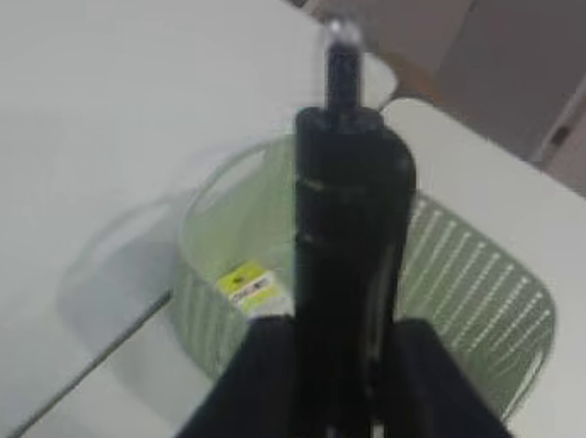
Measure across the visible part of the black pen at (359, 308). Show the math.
Physical size ≈ 1.4 cm
Edge pixels: (295, 308), (395, 309)
Size in pixels = √((395 − 295)² + (309 − 308)²) = 100 px
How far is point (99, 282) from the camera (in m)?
0.54
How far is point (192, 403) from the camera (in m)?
0.49
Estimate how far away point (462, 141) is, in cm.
73.7
